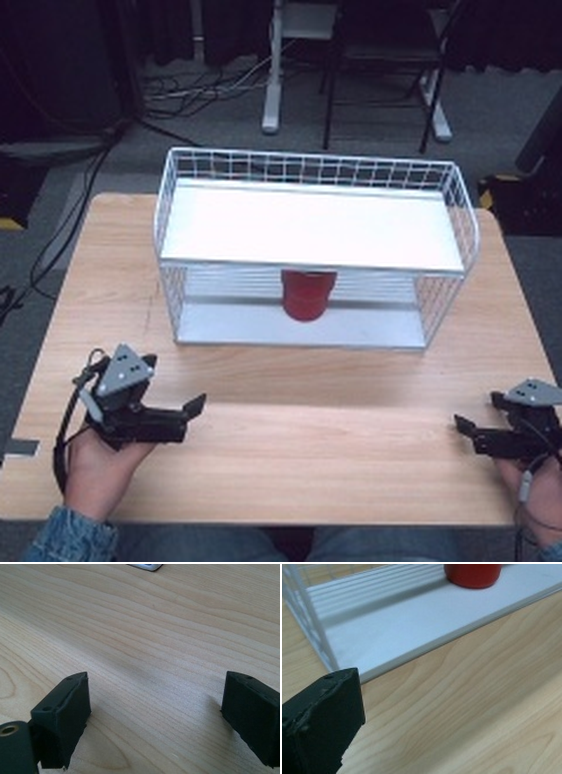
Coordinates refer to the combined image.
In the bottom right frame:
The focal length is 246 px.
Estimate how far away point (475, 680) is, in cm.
23.3
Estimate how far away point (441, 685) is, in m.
0.23
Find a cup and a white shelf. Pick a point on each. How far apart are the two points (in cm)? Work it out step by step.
Cup: pixel (475, 566), depth ≈ 27.6 cm
White shelf: pixel (405, 622), depth ≈ 25.4 cm
Difference in the image plane ≈ 10.1 cm
Depth difference = 27.6 - 25.4 = 2.2 cm
Distance = √(difference in the image plane² + depth difference²) = √(10.1² + 2.2²) = 10.3 cm
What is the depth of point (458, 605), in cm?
28.0
